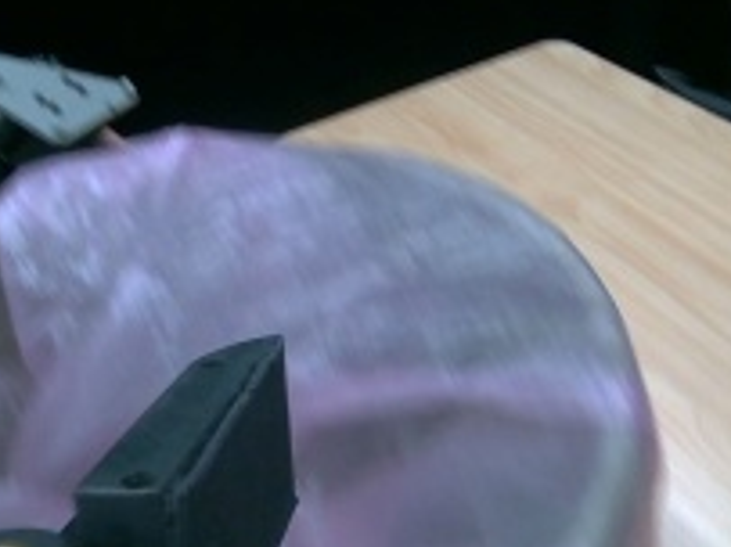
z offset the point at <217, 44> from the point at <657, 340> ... 88.0 cm.
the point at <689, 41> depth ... 166.6 cm.
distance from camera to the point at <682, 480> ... 36.7 cm.
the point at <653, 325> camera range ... 45.1 cm.
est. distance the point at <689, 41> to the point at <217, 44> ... 101.0 cm.
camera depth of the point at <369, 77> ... 150.6 cm.
